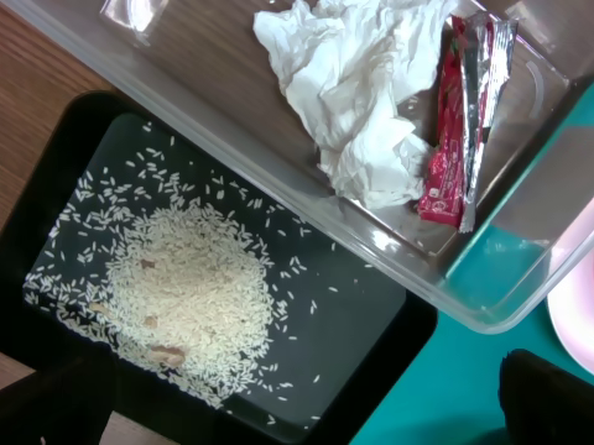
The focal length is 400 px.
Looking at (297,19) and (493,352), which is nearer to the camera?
(297,19)

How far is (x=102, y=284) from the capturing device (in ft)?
0.978

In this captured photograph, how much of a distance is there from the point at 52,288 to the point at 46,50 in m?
0.166

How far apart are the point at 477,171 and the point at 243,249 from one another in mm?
166

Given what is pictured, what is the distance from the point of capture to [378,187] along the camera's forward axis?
24.7cm

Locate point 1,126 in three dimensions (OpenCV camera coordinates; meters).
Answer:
(-0.201, -0.066, 0.280)

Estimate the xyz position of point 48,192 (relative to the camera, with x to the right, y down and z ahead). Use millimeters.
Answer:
(-166, -20, 274)

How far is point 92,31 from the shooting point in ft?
0.753

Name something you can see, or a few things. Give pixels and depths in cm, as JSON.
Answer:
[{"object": "black tray", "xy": [60, 163], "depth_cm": 26.9}]

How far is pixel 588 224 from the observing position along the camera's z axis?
0.197 m

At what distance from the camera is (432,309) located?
291 millimetres

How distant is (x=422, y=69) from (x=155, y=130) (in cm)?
17.9

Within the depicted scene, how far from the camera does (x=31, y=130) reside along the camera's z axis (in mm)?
280

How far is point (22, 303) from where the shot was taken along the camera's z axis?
11.81 inches

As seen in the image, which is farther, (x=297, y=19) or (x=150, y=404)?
(x=150, y=404)

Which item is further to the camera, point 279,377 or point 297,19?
point 279,377

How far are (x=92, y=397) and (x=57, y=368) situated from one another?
0.043ft

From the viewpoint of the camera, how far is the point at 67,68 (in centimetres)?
27.2
